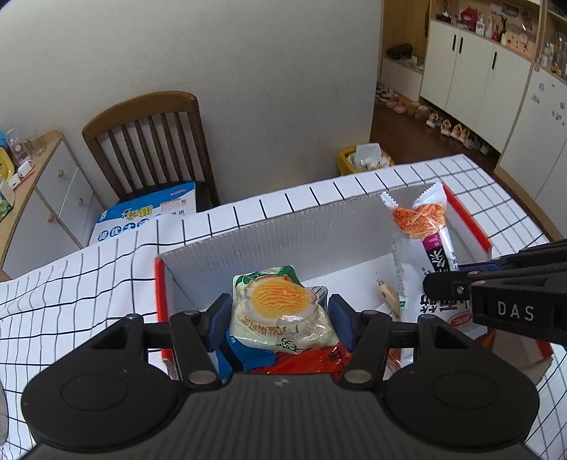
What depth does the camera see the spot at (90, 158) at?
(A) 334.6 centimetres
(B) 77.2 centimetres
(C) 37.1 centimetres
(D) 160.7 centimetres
(B)

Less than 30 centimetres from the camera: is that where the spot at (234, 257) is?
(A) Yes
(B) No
(A)

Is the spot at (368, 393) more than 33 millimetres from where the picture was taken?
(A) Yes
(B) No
(A)

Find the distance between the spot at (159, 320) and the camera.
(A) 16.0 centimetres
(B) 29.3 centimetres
(A)

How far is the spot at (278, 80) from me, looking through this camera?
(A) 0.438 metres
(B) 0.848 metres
(B)

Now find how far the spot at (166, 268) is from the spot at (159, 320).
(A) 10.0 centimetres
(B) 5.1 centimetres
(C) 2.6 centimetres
(B)

